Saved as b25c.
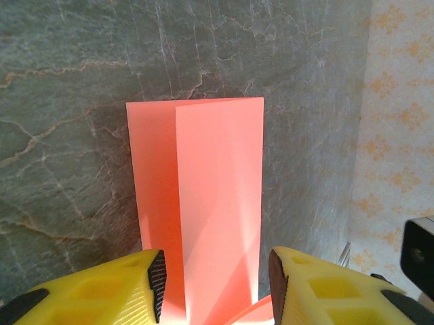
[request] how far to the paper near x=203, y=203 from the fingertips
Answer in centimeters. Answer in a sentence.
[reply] The gap is 2.1 cm.
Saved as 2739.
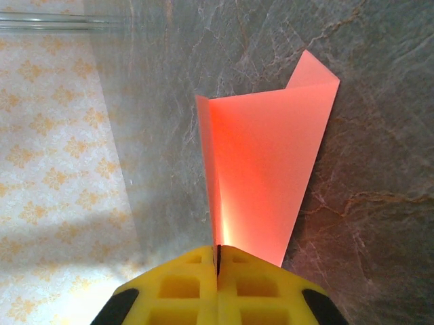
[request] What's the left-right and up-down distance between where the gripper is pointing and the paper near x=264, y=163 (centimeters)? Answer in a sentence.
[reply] The offset is 1.9 cm to the right and 2.0 cm up.
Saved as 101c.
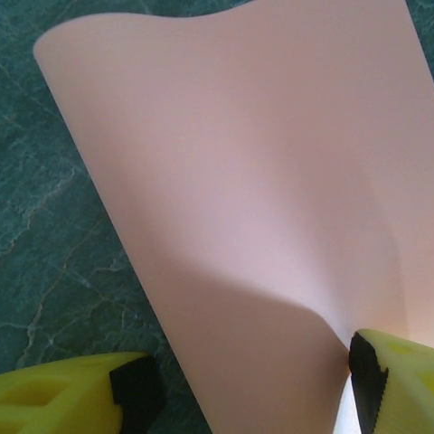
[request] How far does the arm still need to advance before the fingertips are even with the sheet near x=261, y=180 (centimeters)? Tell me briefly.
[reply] Close to 1.4 cm.
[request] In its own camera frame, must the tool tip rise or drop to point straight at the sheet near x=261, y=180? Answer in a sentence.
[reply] Nudge it up.
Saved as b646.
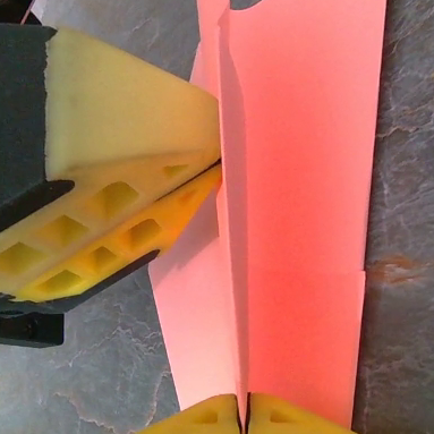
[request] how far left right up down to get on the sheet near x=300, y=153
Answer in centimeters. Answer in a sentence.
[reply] It needs 1.3 cm to the right and 4.6 cm up.
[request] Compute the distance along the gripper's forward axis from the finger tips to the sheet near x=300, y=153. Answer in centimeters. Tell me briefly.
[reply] Around 4.4 cm forward.
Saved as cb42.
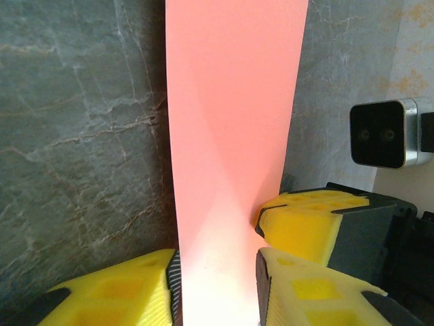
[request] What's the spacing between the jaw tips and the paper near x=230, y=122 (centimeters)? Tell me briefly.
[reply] Roughly 5.8 cm.
